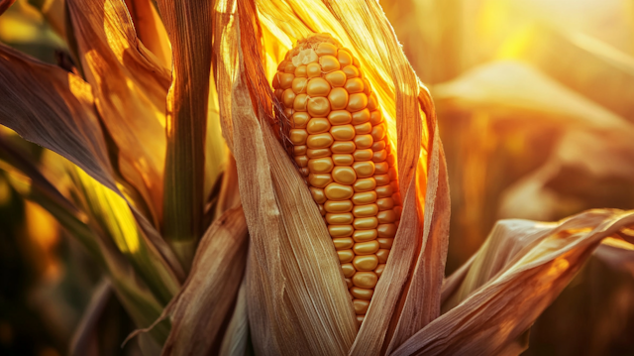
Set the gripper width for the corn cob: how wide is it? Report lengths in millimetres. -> 40 millimeters.
